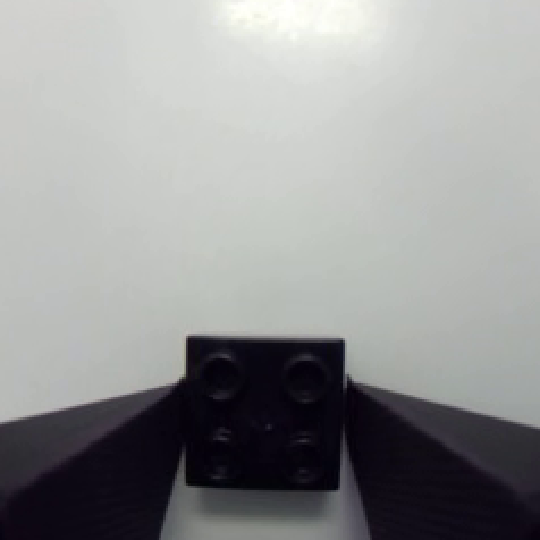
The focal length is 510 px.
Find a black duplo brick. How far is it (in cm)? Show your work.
Position in the image: (266, 411)
Edge pixels: (184, 412), (343, 415)
Size in pixels = √((343 − 184)² + (415 − 412)²) = 159 px
Physical size ≈ 3.0 cm
Depth = focal length × physical size ÷ size in pixels = 510 × 3.0 ÷ 159 = 9.6 cm
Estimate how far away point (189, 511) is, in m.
0.11
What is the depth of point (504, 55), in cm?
12.3
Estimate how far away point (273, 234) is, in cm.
12.0
